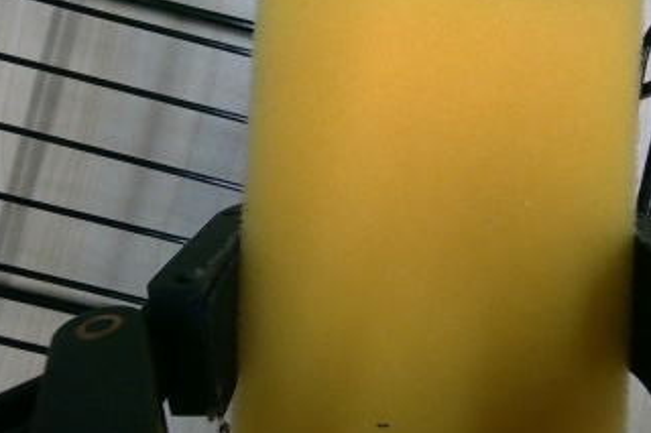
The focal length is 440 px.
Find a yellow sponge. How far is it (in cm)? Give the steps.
Pixel: (442, 173)
Endpoints: (247, 195), (631, 213)
Apparent span = √((631 − 247)² + (213 − 195)²) = 384 px
Actual span ≈ 6.5 cm
Distance from the camera = focal length × actual span ÷ apparent span = 440 × 6.5 ÷ 384 = 7.4 cm
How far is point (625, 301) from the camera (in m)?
0.078
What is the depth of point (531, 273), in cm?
7.1
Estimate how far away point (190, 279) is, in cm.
6.7
